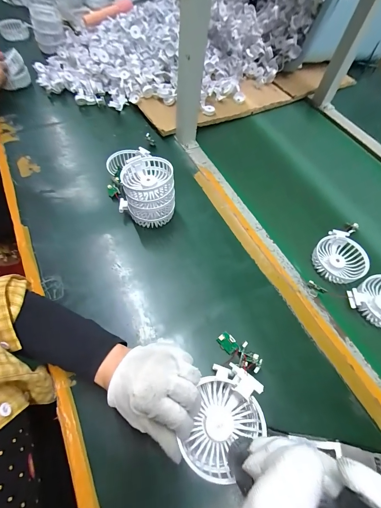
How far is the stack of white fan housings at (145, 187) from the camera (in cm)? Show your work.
Endpoints: (141, 147), (142, 226)
Physical size ≈ 15.1 cm
Size in the image = sqrt((142 - 141)^2 + (226 - 147)^2) = 79 px
Focal length ≈ 250 px
Depth = focal length * physical size / size in the image = 250 * 15.1 / 79 = 47.8 cm
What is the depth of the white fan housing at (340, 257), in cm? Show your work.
Endpoints: (311, 258), (369, 258)
Physical size ≈ 10.6 cm
Size in the image = 369 - 311 = 58 px
Depth = focal length * physical size / size in the image = 250 * 10.6 / 58 = 45.7 cm
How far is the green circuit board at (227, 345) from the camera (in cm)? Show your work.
Endpoints: (221, 334), (234, 354)
Physical size ≈ 3.7 cm
Size in the image = sqrt((234 - 221)^2 + (354 - 334)^2) = 24 px
Depth = focal length * physical size / size in the image = 250 * 3.7 / 24 = 38.5 cm
